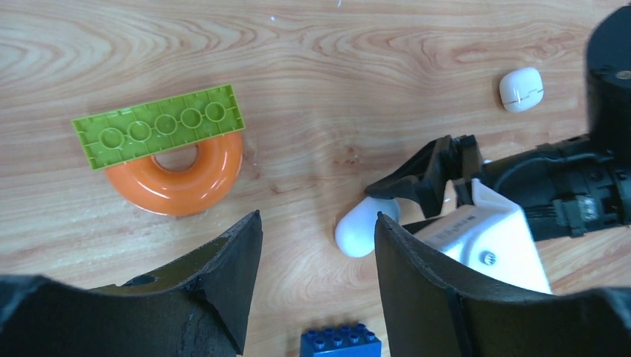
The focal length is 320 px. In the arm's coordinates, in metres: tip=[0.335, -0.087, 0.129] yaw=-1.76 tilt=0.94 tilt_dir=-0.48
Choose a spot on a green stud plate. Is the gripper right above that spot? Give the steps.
Green stud plate: pixel (126, 134)
Spot straight below the gripper: (261, 201)
Gap right in the picture ≈ -0.092 m
Gap up in the picture ≈ 0.045 m
Picture right, in the arm's axes = (cos(yaw), sin(yaw)) = (cos(-1.76), sin(-1.76)) = (-0.188, -0.982)
Picture up, in the arm's axes = (-sin(yaw), cos(yaw)) = (0.982, -0.188)
Move = gap right * picture right + gap up * picture up = -0.092 * (-0.188, -0.982) + 0.045 * (0.982, -0.188) = (0.061, 0.082) m
New position = tip + move = (0.335, -0.087) + (0.061, 0.082) = (0.396, -0.005) m
Distance to move = sqrt(0.061^2 + 0.082^2) = 0.102 m
Lined up (within 0.02 m)? 0.102 >= 0.02, so no
